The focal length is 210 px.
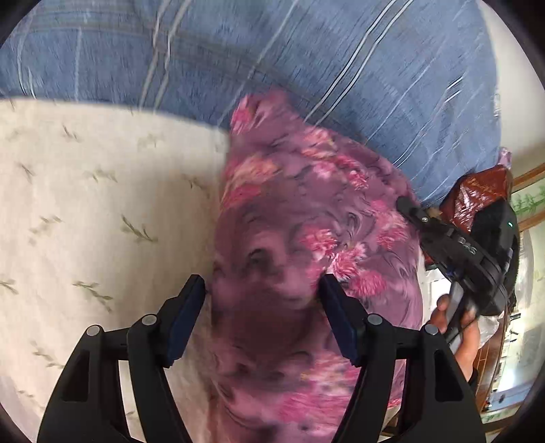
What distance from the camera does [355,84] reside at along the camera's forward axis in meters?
0.17

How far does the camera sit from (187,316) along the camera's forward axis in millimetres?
84

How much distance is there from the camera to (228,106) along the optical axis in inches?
6.85

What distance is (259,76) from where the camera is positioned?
15.1 centimetres

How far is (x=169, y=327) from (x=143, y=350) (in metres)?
0.02

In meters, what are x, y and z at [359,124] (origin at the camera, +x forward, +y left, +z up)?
(0.218, -0.113, 0.123)

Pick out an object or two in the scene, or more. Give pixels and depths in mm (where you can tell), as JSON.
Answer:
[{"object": "dark red bag", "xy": [477, 197]}, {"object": "blue plaid pillow", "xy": [307, 57], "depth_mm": 139}]

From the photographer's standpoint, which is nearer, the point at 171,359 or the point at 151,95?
the point at 171,359

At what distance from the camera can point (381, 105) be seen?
0.631 feet

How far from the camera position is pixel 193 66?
0.13 meters

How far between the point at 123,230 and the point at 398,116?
0.32 meters

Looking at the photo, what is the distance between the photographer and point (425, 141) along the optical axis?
0.25 metres

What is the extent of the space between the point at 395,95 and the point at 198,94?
0.22 meters

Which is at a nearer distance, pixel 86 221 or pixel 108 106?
pixel 86 221

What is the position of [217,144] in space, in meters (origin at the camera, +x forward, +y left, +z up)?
(0.190, 0.048, 0.078)

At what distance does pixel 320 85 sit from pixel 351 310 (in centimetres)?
19.4

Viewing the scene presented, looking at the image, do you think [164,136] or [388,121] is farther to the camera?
[388,121]

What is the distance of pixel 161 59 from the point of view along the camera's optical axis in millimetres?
113
